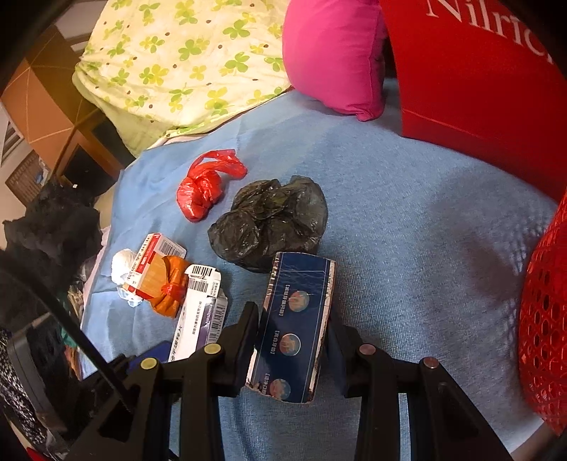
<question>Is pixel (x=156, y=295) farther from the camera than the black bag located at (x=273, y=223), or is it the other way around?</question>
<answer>Pixel (x=156, y=295).</answer>
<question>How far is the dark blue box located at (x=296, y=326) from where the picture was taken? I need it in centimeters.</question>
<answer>10.3 centimeters.</answer>
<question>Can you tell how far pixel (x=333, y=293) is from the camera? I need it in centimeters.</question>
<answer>16.2 centimeters.</answer>
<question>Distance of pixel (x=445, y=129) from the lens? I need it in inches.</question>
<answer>6.2 inches.</answer>
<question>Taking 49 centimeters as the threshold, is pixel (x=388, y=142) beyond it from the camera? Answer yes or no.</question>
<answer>No.</answer>
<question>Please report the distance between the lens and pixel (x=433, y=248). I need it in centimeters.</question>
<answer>14.4 centimeters.</answer>
